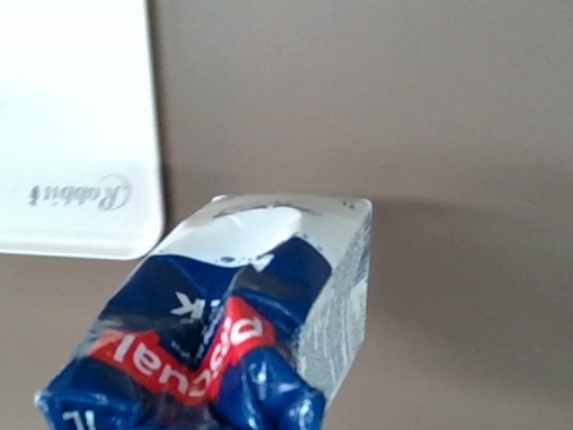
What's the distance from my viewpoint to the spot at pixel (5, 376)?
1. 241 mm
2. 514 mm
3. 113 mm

2. 514 mm

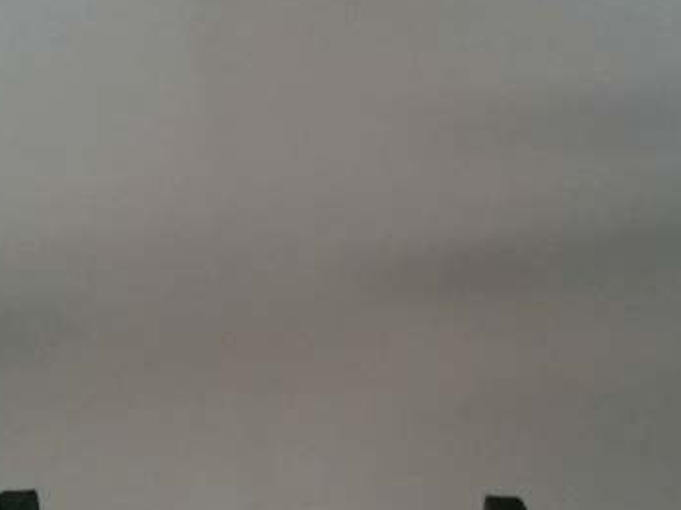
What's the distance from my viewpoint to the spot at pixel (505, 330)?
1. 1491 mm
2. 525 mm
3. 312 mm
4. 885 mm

2. 525 mm

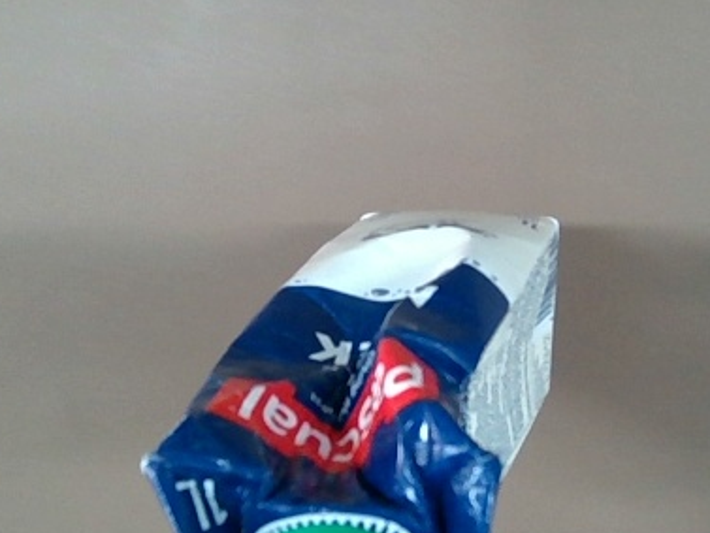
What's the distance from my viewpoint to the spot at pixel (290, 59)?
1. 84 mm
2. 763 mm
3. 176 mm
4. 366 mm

4. 366 mm

